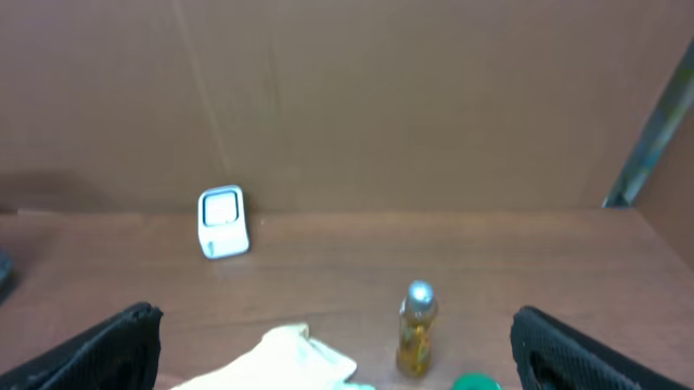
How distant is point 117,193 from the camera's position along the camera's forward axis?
83.0 centimetres

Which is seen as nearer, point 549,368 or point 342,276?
point 549,368

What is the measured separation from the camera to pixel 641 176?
0.708 m

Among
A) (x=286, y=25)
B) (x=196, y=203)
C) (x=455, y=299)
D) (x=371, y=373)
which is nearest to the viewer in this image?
(x=371, y=373)

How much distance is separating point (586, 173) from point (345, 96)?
0.498 metres

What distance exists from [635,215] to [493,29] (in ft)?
1.683

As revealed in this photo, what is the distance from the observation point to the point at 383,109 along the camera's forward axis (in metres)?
0.639

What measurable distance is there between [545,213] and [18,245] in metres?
1.171

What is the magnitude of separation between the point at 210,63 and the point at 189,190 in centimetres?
31.6

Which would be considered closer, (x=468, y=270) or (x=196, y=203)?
(x=468, y=270)

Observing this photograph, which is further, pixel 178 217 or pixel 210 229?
pixel 178 217

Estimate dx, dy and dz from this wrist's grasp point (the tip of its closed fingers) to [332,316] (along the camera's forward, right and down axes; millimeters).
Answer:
(497, -19, 173)

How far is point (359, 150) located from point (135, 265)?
0.515 meters

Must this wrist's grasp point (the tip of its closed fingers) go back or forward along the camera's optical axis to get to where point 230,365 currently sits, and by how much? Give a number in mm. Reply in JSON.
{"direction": "forward", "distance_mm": 402}

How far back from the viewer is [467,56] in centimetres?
56.8

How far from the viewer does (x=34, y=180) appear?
83.0cm

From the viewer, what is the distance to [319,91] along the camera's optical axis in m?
0.627

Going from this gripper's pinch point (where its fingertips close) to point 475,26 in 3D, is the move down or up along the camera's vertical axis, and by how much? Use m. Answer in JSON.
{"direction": "up", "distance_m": 0.293}

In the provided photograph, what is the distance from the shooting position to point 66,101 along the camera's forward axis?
2.246 feet

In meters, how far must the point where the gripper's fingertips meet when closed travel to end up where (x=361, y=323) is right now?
0.517

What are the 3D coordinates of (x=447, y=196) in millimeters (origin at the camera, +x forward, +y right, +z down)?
(750, 220, 7)

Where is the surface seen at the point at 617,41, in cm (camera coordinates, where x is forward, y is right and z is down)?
(53.7, 42.2, -23.4)

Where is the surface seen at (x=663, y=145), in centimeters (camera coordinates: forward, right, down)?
(66.2, 60.6, -9.1)

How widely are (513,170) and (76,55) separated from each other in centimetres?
84.3

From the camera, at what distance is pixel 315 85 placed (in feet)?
2.035

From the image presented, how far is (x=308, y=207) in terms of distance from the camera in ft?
2.636

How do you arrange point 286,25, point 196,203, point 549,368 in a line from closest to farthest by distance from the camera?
point 549,368
point 286,25
point 196,203
